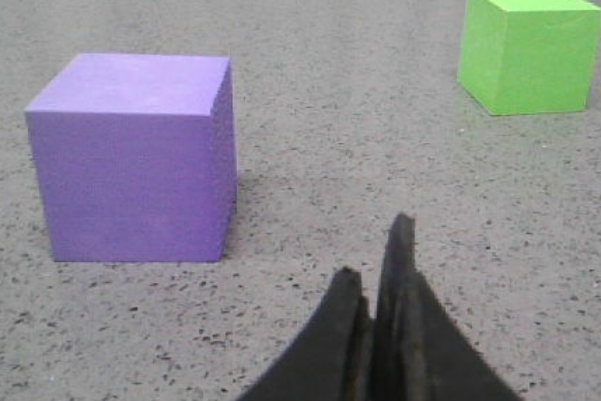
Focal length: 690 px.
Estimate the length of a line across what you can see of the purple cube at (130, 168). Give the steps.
Actual size ≈ 8.1 cm
Opposite edges: (130, 55), (130, 260)
Size in pixels = 260 - 55 = 205 px
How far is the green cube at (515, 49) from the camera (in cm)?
41.7
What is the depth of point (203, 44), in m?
0.49
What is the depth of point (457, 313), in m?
0.24
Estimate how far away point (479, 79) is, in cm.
41.7
